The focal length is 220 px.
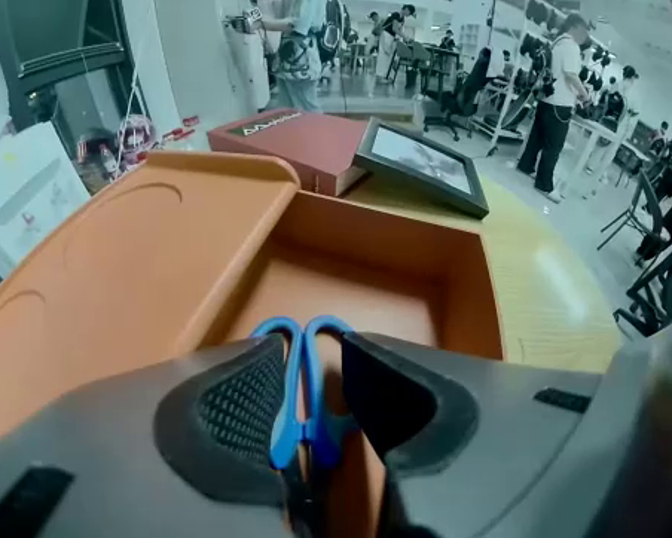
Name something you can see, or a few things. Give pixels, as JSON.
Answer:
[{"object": "scissors", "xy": [301, 385]}, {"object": "box", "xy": [422, 284]}, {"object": "lid", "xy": [110, 284]}]

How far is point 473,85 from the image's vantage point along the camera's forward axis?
1.698 metres

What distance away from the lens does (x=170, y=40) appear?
27.74 inches

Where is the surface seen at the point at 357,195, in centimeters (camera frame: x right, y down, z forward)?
(2.4, -7.8, 23.2)

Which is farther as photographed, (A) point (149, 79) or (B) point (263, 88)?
(B) point (263, 88)

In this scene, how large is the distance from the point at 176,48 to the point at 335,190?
1.678m

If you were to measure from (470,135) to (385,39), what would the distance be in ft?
7.387

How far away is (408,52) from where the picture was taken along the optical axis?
2.463 meters

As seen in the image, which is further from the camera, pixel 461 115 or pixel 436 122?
pixel 436 122

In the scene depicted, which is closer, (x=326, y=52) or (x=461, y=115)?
(x=326, y=52)

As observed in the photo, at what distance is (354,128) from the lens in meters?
0.294

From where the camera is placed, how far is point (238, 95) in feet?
4.009

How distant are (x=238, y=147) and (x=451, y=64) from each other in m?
3.891

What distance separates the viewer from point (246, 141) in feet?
0.831

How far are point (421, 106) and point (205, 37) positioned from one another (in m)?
2.520

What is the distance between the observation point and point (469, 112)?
196.2 cm

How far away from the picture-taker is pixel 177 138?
3.029 feet

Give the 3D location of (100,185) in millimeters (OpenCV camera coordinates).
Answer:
(-1094, -349, 661)
